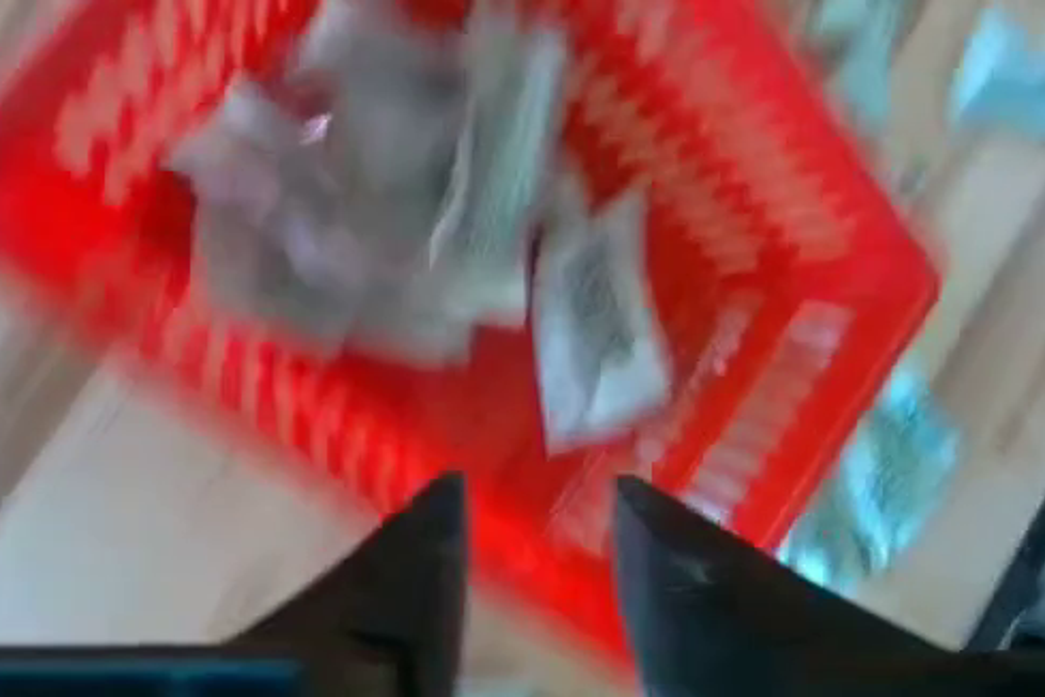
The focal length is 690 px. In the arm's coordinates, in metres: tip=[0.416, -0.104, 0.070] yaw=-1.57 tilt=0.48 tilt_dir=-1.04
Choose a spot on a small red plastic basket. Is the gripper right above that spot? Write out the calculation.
Small red plastic basket: pixel (787, 264)
Spot straight below the gripper: (424, 446)
Error right in the picture: about 0.087 m
Error up in the picture: about 0.043 m
Picture right, in the arm's axes = (cos(yaw), sin(yaw)) = (cos(-1.57), sin(-1.57)) = (0.001, -1.000)
Picture up, in the arm's axes = (-sin(yaw), cos(yaw)) = (1.000, 0.001)
Move = error right * picture right + error up * picture up = 0.087 * (0.001, -1.000) + 0.043 * (1.000, 0.001) = (0.043, -0.087) m
Goal = tip + move = (0.416, -0.104) + (0.043, -0.087) = (0.459, -0.191) m
Distance to move = sqrt(0.043^2 + (-0.087)^2) = 0.097 m
Lined up (within 0.02 m)? 0.097 >= 0.02, so no
